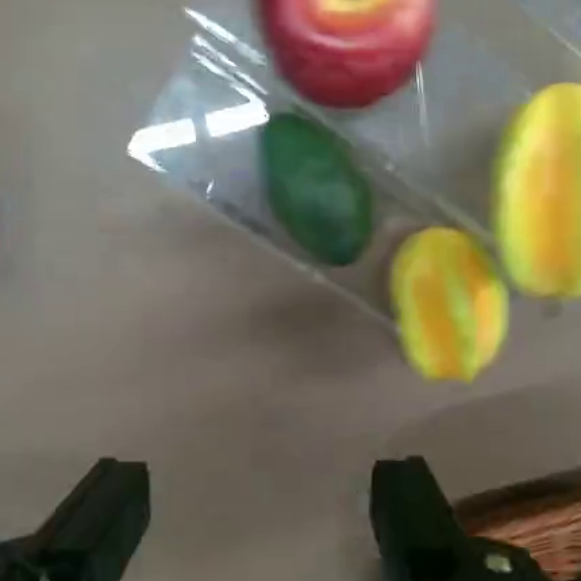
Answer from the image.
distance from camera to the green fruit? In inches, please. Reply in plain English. Along the camera's viewing axis, the green fruit is 11.5 in out.
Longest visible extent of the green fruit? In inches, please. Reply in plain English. At full length, the green fruit measures close to 3.7 in.
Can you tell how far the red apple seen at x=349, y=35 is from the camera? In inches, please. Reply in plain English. In this image, the depth of the red apple seen at x=349, y=35 is roughly 7.9 in.
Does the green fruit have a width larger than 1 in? yes
